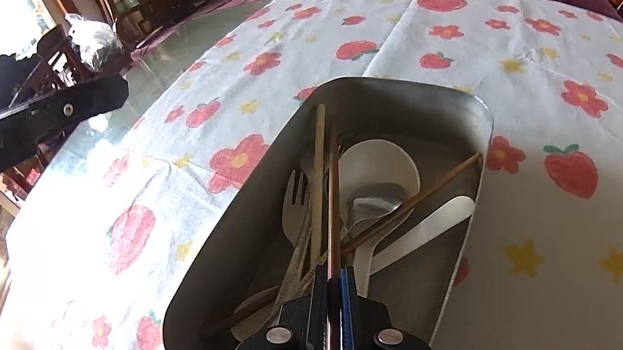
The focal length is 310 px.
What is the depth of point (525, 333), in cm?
13.2
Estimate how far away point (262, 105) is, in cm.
30.9
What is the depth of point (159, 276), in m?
0.215
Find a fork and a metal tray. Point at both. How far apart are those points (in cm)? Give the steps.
Fork: pixel (295, 203), depth ≈ 19.6 cm
Metal tray: pixel (438, 125), depth ≈ 19.7 cm
Gap in the image plane ≈ 11.1 cm
Depth gap = 19.7 − 19.6 = 0.1 cm
Distance = √(gap in the image plane² + depth gap²) = √(11.1² + 0.1²) = 11.1 cm
